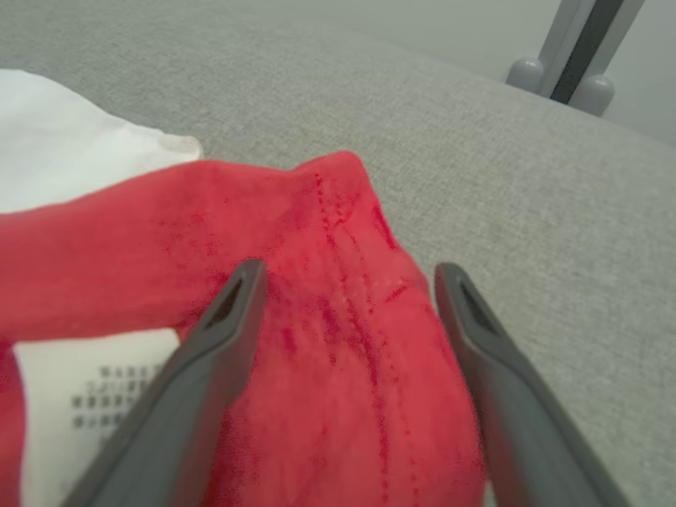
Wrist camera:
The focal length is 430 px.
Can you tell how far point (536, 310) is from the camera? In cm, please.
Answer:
about 13.5 centimeters
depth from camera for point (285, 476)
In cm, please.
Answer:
about 8.6 centimeters
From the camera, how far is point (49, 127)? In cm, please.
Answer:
about 16.7 centimeters
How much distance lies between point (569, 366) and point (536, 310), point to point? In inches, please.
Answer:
about 0.8 inches
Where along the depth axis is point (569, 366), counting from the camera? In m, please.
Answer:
about 0.122 meters
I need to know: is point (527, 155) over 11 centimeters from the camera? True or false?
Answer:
true
